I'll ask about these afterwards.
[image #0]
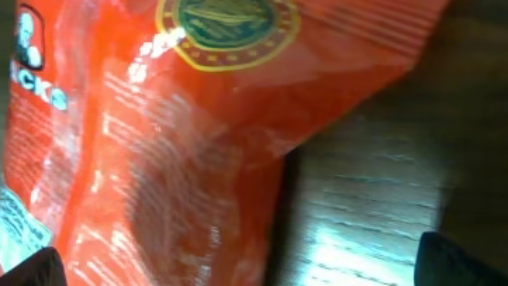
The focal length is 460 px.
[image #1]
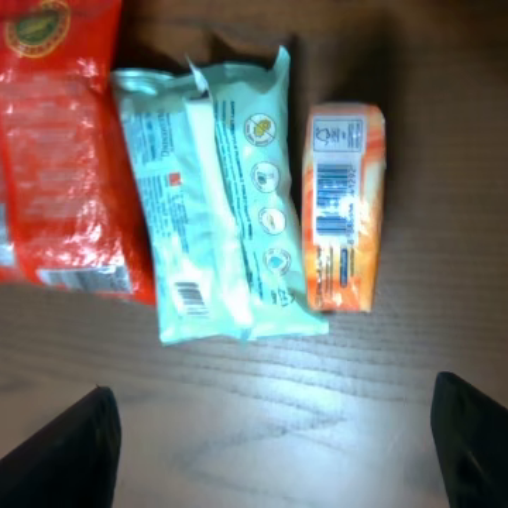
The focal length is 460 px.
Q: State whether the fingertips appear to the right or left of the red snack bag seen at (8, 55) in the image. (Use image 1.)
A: Right.
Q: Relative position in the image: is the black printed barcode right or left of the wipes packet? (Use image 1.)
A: Right.
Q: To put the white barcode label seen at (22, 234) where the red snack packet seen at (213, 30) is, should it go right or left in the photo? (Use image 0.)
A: Right.
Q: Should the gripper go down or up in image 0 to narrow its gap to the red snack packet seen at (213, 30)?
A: Up.
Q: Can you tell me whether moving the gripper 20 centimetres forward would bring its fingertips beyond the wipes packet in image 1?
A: Yes.
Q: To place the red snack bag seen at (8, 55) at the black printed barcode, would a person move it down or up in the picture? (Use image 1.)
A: Down.
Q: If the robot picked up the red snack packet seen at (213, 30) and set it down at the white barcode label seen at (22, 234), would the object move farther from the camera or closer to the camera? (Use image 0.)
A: Farther.
